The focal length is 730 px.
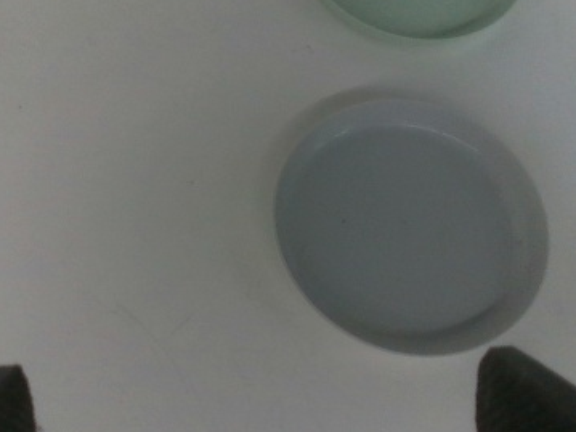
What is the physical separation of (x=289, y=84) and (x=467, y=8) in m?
0.174

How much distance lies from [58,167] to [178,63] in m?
0.126

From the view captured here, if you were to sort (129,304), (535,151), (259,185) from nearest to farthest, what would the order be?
(129,304)
(259,185)
(535,151)

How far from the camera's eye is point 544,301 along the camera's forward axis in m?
0.516

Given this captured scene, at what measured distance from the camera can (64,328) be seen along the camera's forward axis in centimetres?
45.6

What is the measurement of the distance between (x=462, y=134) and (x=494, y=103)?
47 mm

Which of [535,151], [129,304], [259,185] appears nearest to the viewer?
[129,304]

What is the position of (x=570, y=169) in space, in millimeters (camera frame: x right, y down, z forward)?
(212, -35, 567)

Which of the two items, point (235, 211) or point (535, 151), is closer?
point (235, 211)

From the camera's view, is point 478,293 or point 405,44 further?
point 405,44

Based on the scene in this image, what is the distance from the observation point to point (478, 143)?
558 mm

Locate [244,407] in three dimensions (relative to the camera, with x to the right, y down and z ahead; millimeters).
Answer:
(-27, 120, 455)

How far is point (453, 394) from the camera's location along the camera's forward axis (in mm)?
479

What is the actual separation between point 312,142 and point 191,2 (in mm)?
159

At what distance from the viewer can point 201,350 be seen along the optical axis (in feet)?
1.525

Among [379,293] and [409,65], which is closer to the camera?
[379,293]

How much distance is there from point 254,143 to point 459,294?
7.08 inches

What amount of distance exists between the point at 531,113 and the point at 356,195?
166mm

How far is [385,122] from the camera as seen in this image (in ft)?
1.828

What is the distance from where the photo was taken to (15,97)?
0.519 meters

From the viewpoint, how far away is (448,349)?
1.570 feet

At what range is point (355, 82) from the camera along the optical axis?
57.2 cm

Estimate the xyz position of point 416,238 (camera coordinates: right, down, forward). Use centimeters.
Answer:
(9.0, 1.6, 51.8)
